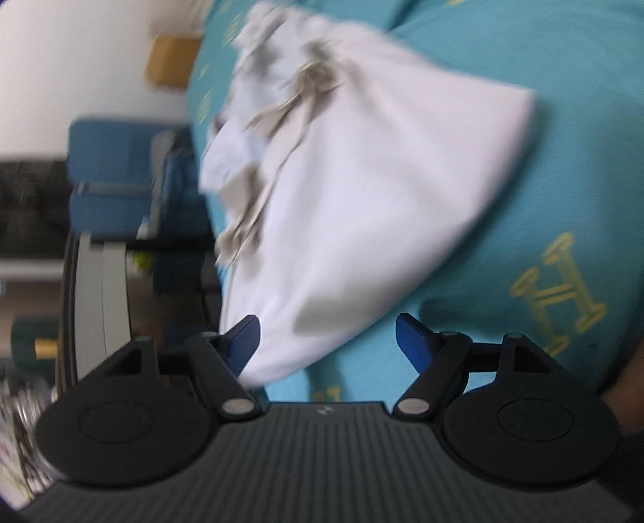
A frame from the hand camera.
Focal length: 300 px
The depth of the surface at (417, 267) is 14.8 cm.
The camera depth at the surface at (537, 196) is 12.2 cm.
The distance between the camera and the surface at (192, 80) comes out to 80.1 cm.
Of the surface at (73, 215) and the surface at (298, 373), nearest the camera position is the surface at (298, 373).
